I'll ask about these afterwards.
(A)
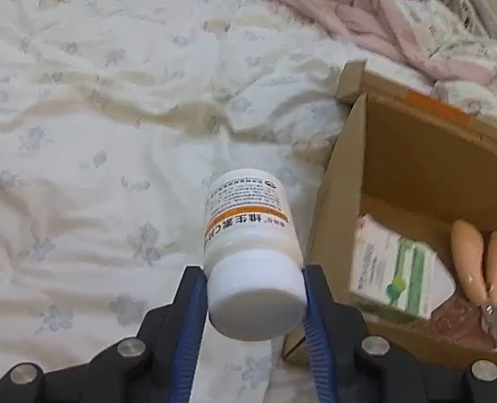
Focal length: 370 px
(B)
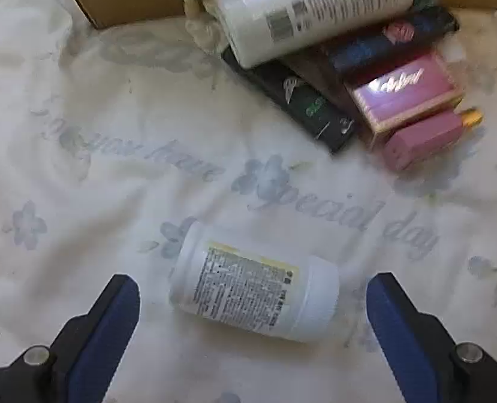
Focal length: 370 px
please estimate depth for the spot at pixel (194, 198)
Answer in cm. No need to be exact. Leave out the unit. 16
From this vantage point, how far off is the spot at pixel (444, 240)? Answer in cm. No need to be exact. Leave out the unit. 16
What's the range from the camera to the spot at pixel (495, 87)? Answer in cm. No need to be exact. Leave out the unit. 18
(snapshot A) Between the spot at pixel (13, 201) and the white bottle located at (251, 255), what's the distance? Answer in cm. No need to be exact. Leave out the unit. 24
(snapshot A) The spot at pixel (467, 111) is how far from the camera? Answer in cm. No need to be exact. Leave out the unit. 43
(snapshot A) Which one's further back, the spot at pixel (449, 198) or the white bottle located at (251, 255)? spot at pixel (449, 198)
